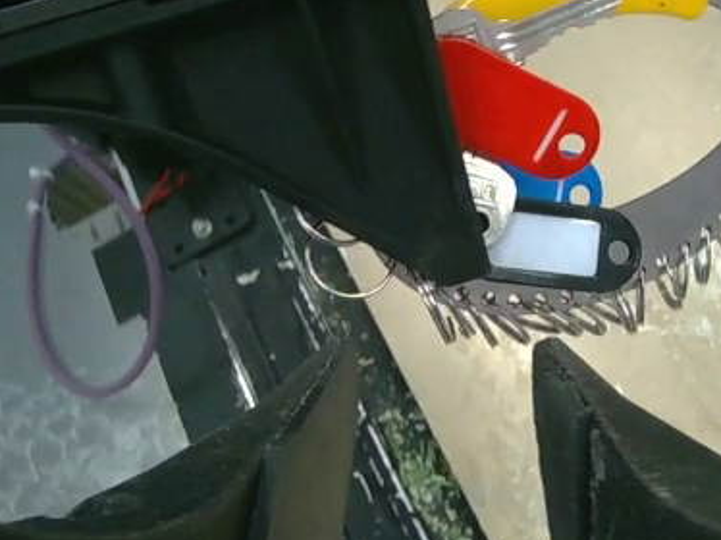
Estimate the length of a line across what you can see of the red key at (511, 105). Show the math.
True size ≈ 2.2 cm
Edges: (486, 157), (529, 71)
Size in the image = √((529 − 486)² + (157 − 71)²) = 96 px
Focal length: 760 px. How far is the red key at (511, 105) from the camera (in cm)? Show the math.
Distance from the camera = focal length × true size / size in the image = 760 × 2.2 / 96 = 17.4 cm
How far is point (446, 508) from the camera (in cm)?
45.0
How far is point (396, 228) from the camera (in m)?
0.173
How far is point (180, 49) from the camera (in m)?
0.150
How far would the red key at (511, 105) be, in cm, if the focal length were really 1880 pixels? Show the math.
Distance from the camera = focal length × true size / size in the image = 1880 × 2.2 / 96 = 43.1 cm
